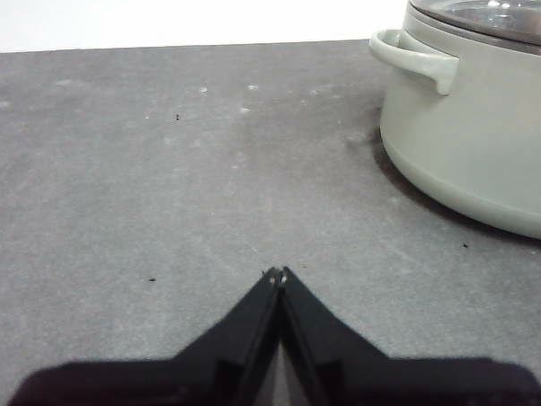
<question>Of the two, the surface at (104,177) and the surface at (385,18), which is closest to the camera?</question>
<answer>The surface at (104,177).</answer>
<question>distance from camera to the surface at (466,103)?</question>
<answer>10.0 inches, roughly.</answer>
<question>Say the depth of the pot at (479,134).</question>
<answer>Somewhere near 10.1 inches.</answer>
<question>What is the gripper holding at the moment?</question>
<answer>Nothing</answer>
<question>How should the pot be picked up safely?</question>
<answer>By its handles, keeping it level</answer>
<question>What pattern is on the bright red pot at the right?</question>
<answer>The pot isn't bright red; it is a plain pale grey-green.</answer>
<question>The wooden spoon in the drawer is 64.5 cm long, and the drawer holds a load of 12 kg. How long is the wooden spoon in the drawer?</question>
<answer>The wooden spoon is 64.5 cm long.</answer>
<question>What is the direct line distance between the pot at (479,134) and the surface at (235,231)?</question>
<answer>Looks like 7.0 inches.</answer>
